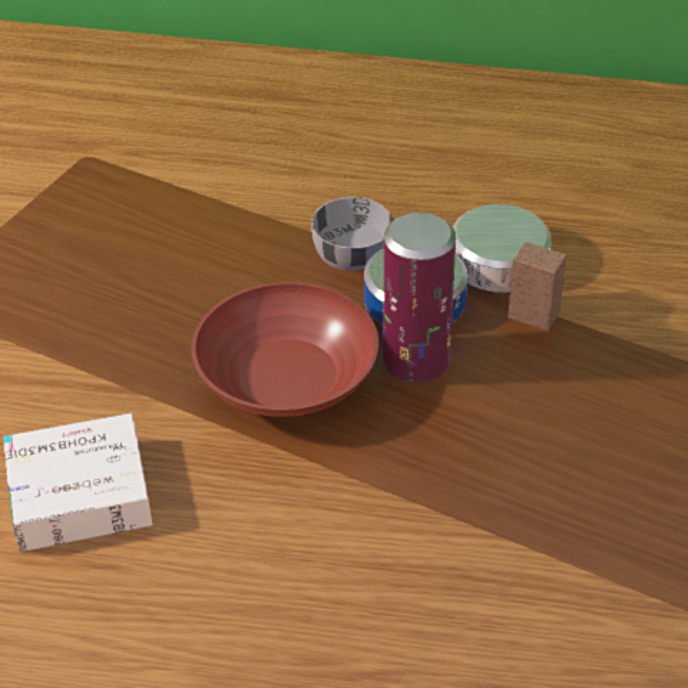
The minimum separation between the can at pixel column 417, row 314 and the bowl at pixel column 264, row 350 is 0.5 cm.
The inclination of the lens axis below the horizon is 44 deg.
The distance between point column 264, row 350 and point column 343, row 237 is 15.9 cm.
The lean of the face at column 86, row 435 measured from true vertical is 90 deg.
